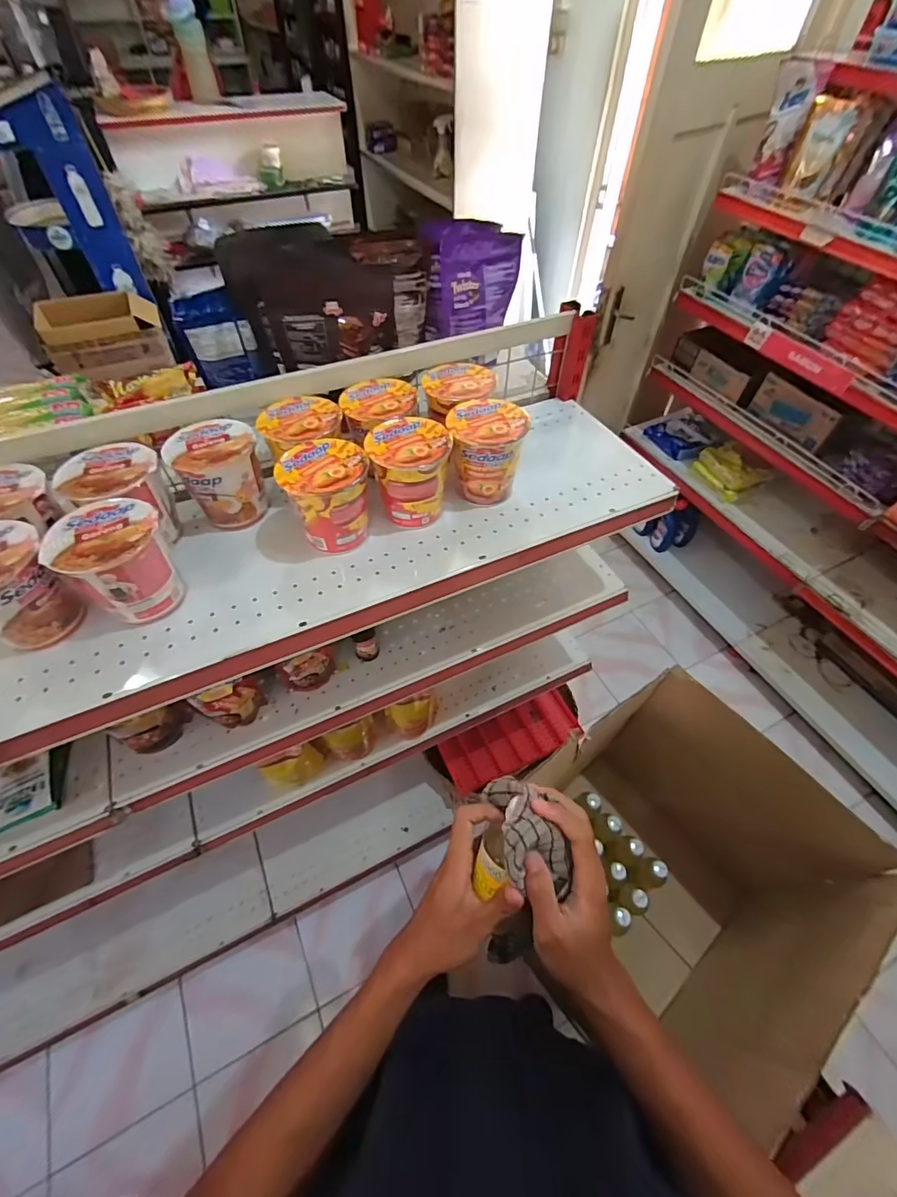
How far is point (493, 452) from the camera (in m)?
0.613
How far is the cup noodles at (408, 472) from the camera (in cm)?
63.9
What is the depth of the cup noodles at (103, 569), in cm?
53.6
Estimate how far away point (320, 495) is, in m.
0.554
